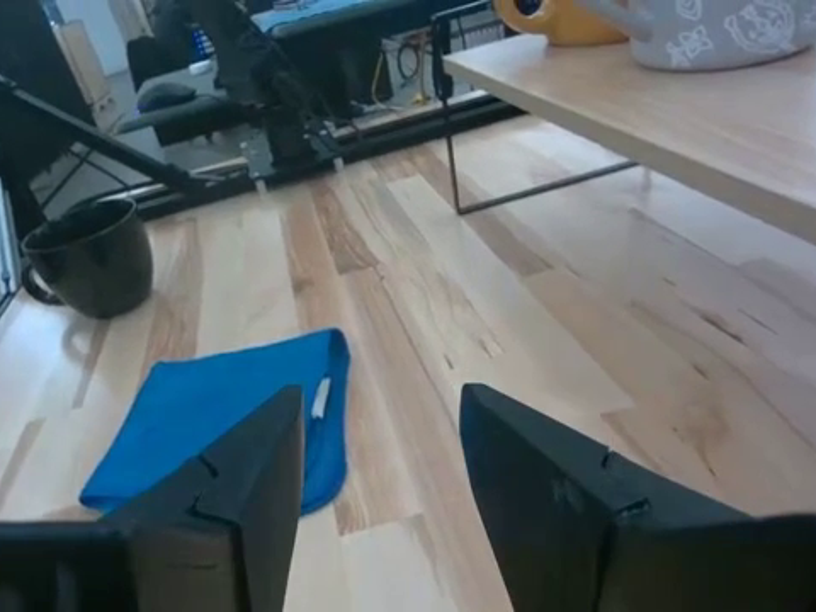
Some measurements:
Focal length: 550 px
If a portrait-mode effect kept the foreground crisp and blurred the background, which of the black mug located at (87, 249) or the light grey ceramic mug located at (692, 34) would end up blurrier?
The black mug.
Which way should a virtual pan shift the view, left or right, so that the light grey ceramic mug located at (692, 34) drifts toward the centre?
Right.
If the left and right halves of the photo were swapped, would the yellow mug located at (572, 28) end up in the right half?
No.
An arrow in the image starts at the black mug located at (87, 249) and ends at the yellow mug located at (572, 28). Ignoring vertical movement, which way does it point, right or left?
Right.
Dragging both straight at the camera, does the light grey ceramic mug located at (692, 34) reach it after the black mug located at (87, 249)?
No.
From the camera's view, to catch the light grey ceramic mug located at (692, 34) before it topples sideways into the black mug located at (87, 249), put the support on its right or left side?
Left.
